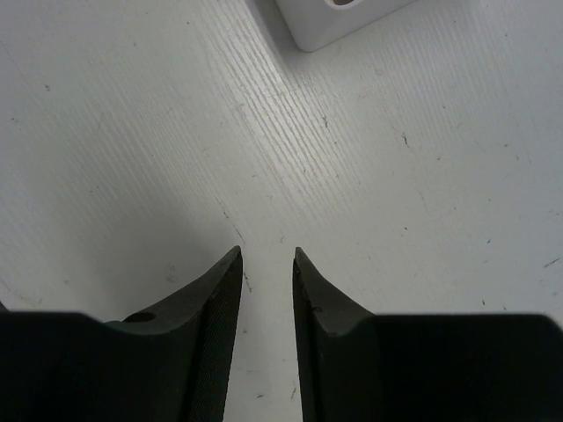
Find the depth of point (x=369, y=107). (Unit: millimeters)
243 mm
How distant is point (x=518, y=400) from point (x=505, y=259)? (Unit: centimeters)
29.9 cm
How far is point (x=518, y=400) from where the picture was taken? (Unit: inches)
1.2 in
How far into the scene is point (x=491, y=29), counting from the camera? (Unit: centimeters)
24.9 cm
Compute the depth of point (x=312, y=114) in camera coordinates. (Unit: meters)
0.237 m
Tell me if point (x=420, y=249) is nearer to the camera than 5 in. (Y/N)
N
